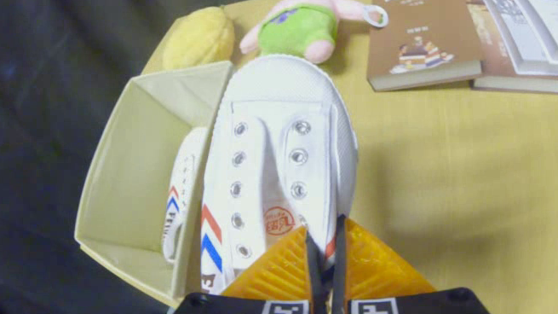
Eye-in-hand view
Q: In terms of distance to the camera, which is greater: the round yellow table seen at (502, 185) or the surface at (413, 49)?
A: surface at (413, 49)
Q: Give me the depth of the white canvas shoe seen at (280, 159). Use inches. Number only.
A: 5.5
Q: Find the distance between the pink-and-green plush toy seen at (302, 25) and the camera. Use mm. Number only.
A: 379
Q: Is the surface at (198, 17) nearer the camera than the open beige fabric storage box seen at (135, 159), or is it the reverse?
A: open beige fabric storage box seen at (135, 159)
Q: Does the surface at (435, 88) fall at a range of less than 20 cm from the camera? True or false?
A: False
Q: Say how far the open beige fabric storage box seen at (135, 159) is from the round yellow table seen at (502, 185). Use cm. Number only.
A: 52.5
